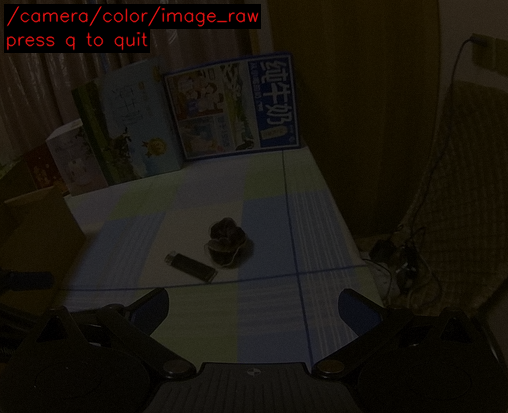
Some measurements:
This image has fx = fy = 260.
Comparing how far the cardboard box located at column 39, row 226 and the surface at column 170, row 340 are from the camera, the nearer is the surface at column 170, row 340.
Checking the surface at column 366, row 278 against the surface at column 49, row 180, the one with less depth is the surface at column 366, row 278.
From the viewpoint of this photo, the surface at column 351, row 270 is 31 centimetres away.
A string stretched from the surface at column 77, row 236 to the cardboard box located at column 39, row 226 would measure 10 centimetres.
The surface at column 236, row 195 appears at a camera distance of 48 centimetres.
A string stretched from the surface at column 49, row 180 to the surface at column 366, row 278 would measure 78 centimetres.
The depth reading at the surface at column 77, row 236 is 42 centimetres.
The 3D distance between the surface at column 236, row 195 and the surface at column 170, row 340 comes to 29 centimetres.
